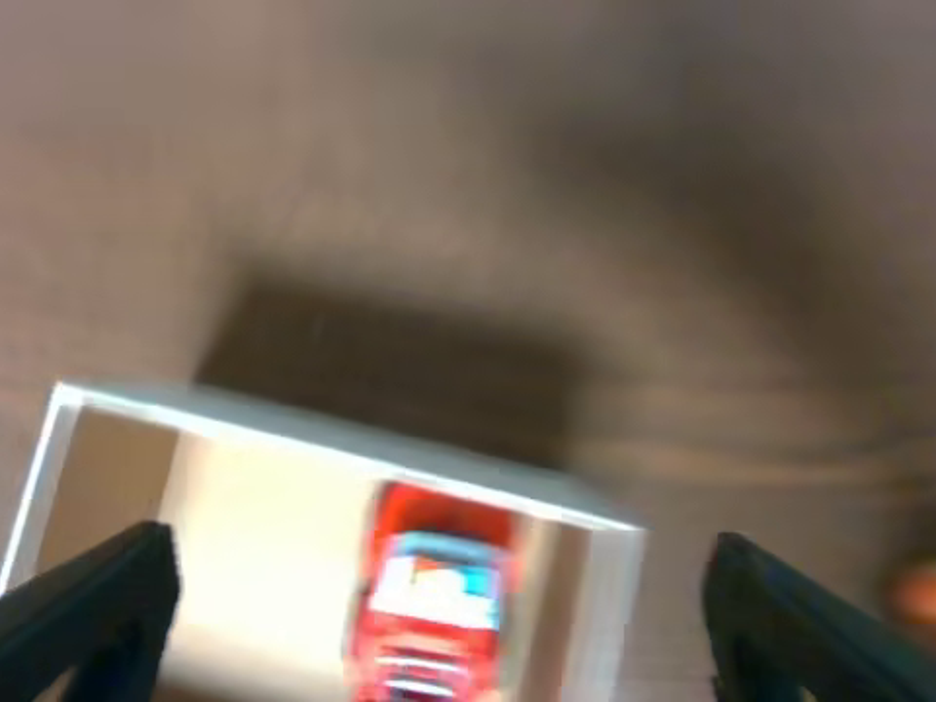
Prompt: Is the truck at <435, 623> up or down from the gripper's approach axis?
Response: You'd move down.

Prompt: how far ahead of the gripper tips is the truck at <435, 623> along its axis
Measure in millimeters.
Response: It's 94 millimeters.

